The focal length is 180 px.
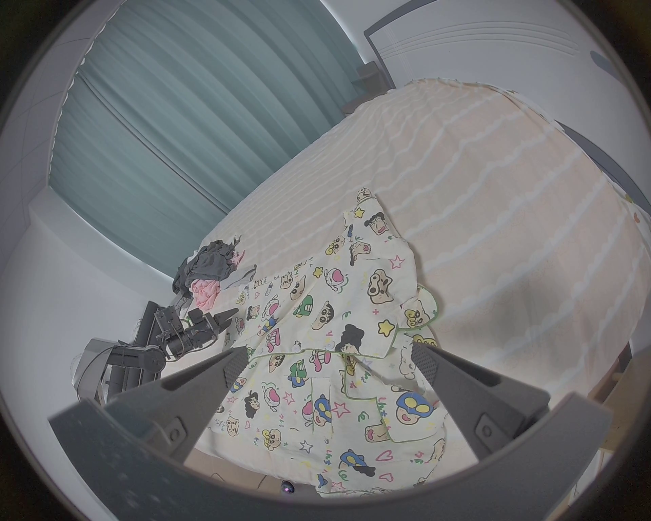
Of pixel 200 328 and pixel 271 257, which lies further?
pixel 271 257

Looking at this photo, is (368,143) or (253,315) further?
(368,143)

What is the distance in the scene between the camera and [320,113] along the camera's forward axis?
3.685 feet

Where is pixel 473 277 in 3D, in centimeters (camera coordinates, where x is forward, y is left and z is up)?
(20.1, -20.8, -2.3)

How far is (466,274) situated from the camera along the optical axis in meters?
0.209

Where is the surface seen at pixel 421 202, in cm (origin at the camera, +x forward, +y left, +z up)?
(31.0, -18.9, 11.4)

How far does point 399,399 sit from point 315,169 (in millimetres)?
811

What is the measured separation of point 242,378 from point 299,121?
5.142 ft

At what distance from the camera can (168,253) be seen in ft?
5.830

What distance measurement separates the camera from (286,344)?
0.314 m

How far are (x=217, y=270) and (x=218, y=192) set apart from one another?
1.169 meters

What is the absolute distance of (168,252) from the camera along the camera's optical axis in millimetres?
1758

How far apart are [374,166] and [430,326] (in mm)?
443

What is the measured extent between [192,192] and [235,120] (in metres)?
0.774

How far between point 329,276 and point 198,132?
1.595 metres

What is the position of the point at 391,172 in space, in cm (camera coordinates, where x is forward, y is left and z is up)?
(40.0, -16.7, 22.3)

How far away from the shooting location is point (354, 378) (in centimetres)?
21.7

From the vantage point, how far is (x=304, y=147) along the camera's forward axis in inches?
51.21

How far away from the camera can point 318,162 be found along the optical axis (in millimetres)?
763

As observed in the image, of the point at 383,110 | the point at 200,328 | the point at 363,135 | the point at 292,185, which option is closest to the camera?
the point at 200,328

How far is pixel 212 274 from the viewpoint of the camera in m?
0.633

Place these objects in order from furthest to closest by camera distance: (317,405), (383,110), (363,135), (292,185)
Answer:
(292,185) > (363,135) > (383,110) > (317,405)

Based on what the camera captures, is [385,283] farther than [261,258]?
No
